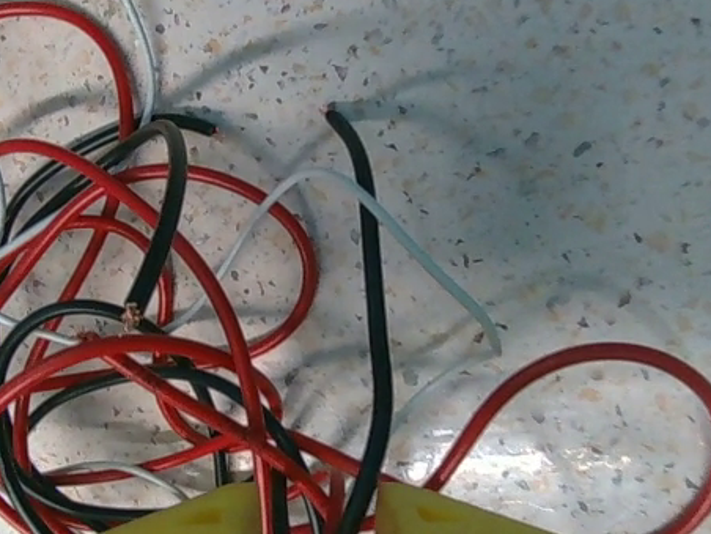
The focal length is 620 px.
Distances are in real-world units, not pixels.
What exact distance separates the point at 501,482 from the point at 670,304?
52 millimetres

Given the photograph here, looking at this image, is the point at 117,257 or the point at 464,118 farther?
the point at 117,257

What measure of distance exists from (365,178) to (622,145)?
4.8 centimetres

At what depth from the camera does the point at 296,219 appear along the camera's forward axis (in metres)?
0.137

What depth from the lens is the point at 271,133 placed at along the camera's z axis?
136 millimetres

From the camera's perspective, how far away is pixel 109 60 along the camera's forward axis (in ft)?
0.460

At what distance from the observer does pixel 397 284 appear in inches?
5.33

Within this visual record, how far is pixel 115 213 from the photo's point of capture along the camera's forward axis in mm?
144

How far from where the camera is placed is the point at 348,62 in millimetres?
129

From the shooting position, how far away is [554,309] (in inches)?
5.05

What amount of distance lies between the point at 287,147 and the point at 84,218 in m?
0.051

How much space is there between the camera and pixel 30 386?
0.104 metres

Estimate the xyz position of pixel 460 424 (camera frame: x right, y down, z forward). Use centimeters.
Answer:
(2.3, 3.5, 13.8)

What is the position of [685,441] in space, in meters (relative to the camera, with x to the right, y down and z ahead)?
(0.066, 0.035, 0.126)

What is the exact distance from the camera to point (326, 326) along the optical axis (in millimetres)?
142

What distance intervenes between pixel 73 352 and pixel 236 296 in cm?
5.1

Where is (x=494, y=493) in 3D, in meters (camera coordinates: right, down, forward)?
(0.031, 0.051, 0.139)

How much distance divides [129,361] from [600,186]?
3.69 inches

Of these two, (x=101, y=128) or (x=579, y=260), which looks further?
(x=101, y=128)

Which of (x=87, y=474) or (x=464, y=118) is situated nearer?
(x=464, y=118)

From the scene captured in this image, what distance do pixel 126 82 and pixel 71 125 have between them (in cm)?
2.2
